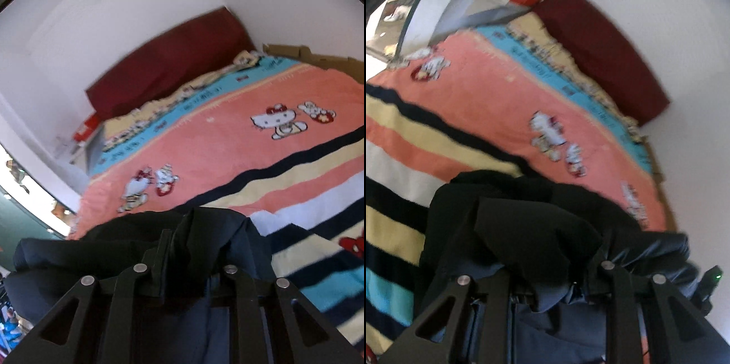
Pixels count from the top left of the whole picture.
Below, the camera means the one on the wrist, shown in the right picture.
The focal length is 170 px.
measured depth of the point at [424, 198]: 0.207 meters.
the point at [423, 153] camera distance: 0.227 meters.
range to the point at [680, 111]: 1.157 meters.
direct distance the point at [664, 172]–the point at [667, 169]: 0.042 meters.
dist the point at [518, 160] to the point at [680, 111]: 1.637 meters.
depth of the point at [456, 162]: 0.265 meters.
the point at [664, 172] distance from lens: 1.120 meters.
